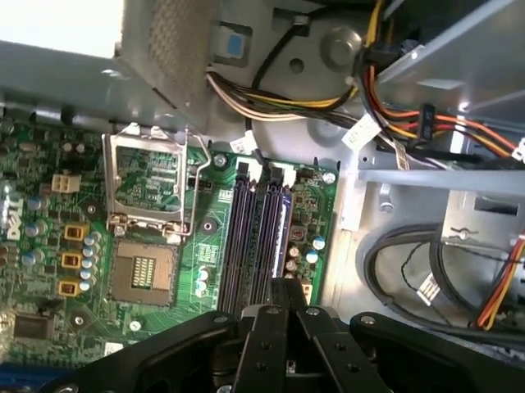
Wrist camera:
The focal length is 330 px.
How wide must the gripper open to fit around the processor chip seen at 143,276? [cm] 4.0 centimetres
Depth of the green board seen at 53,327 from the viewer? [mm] 213 millimetres
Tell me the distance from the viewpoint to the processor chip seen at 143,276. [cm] 21.3 centimetres
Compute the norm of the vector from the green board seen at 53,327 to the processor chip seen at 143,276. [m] 0.069 metres
